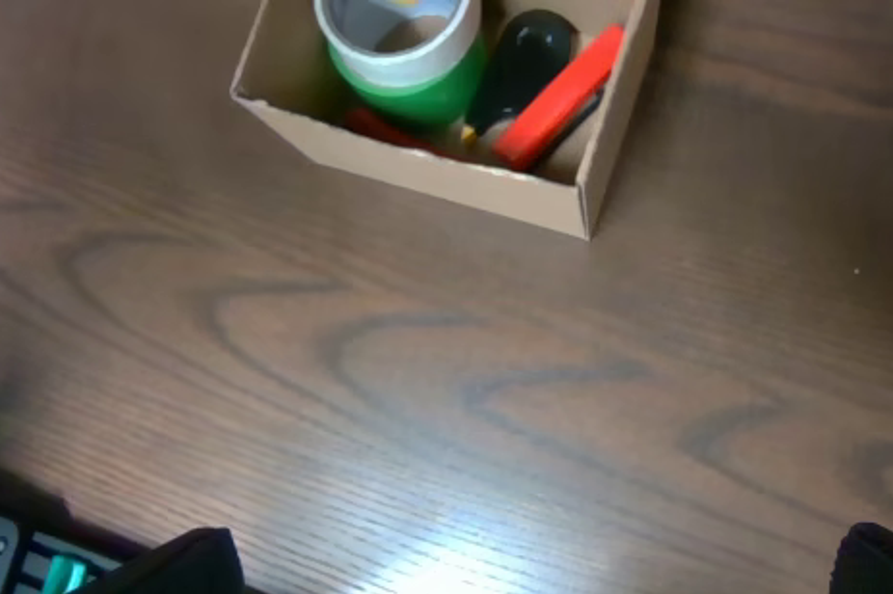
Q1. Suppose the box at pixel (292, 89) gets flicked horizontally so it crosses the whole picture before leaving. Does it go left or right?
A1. right

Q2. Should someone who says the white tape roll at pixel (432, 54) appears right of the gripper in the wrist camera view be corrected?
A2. yes

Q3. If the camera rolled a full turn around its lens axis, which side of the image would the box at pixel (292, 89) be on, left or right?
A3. left

